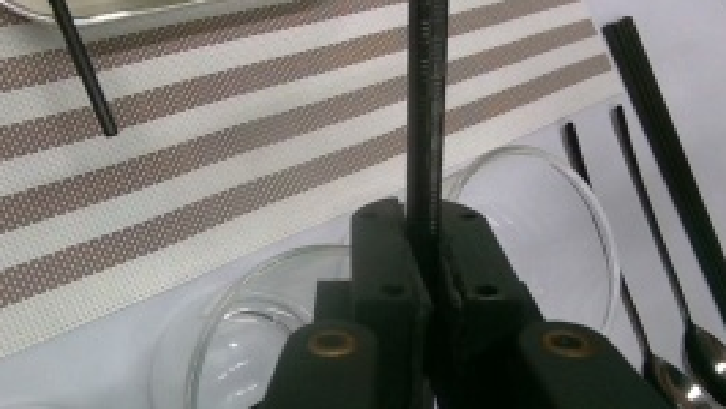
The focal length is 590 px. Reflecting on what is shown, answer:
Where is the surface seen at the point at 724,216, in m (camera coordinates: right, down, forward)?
(0.234, 0.008, 0.384)

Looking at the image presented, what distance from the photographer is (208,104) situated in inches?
9.04

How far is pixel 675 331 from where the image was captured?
0.338m

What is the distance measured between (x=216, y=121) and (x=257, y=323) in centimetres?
7.9

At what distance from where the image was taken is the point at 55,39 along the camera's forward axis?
0.677 feet

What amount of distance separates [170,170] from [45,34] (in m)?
0.064

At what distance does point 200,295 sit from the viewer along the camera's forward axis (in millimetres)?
213

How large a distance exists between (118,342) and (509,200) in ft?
0.626

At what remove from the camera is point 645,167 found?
0.355m

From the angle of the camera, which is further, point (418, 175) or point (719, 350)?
point (719, 350)

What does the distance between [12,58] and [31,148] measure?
1.26 inches

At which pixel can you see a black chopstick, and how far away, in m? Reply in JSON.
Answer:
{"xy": [429, 61], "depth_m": 0.089}

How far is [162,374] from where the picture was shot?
20.0 centimetres

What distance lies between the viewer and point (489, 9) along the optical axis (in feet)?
1.042

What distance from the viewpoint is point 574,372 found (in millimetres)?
68

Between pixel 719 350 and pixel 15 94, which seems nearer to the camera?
pixel 15 94

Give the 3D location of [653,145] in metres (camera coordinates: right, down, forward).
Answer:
(0.177, -0.036, 0.361)

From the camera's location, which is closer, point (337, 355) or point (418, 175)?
point (337, 355)
